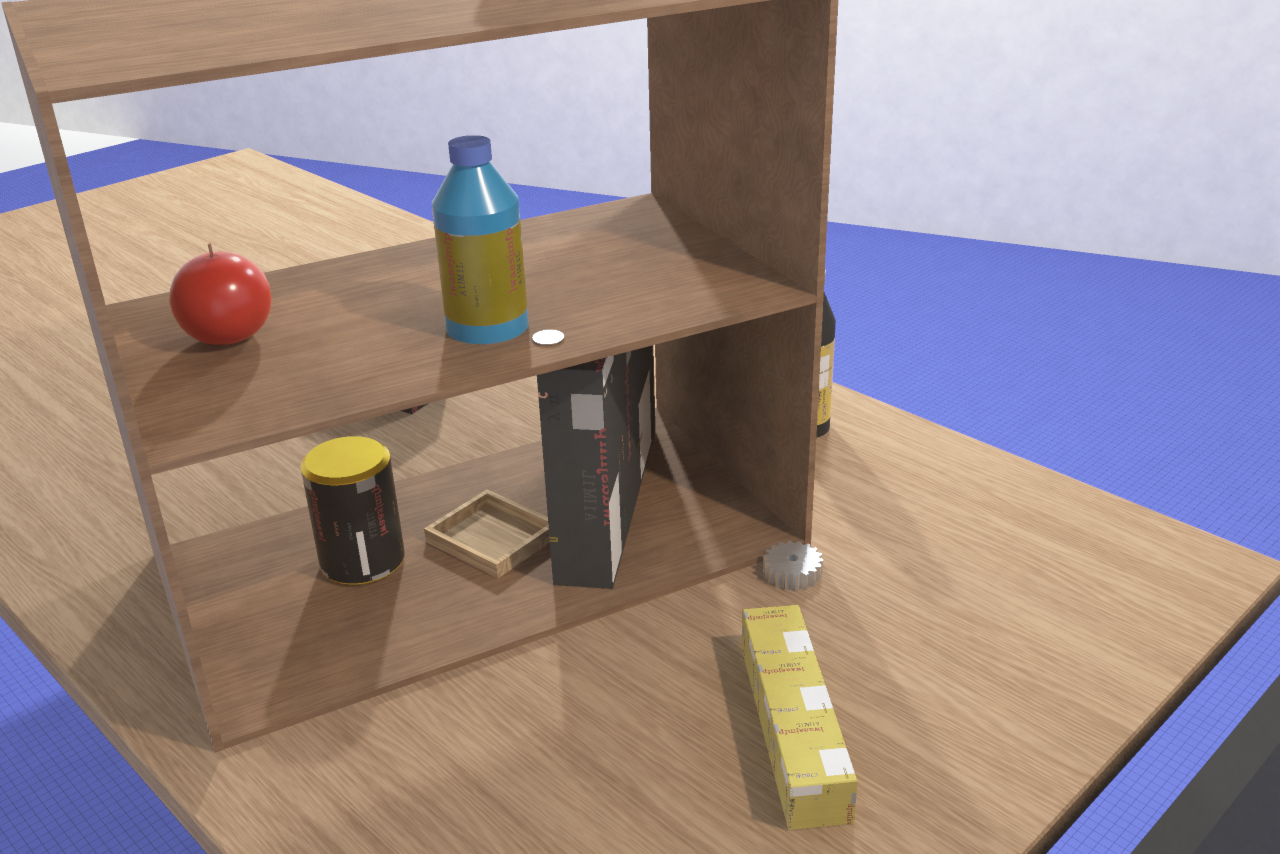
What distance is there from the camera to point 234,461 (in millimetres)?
1270

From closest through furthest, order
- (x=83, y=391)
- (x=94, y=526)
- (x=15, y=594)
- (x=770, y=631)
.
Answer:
(x=770, y=631)
(x=15, y=594)
(x=94, y=526)
(x=83, y=391)

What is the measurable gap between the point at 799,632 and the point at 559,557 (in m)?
0.219

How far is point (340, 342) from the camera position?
942 millimetres

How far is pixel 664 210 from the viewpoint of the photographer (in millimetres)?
1165

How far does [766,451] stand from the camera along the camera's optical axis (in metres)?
1.133

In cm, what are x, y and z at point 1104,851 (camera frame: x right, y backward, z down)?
(70.5, -189.3, 64.4)

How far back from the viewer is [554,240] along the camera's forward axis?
110.8cm

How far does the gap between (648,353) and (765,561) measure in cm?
25.0

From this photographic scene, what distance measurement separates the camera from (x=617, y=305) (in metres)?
0.985

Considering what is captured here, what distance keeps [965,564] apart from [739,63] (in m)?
0.467

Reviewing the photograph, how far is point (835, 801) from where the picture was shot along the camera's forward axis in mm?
827

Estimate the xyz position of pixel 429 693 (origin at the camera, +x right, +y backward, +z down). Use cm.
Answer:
(-16.3, -96.3, 20.6)

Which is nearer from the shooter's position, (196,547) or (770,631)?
(770,631)

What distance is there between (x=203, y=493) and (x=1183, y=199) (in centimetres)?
330.1

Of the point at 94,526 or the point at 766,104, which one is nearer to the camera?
the point at 766,104

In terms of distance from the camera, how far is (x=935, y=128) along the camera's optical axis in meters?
3.893

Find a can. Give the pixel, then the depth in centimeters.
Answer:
(353, 510), 103.2 centimeters
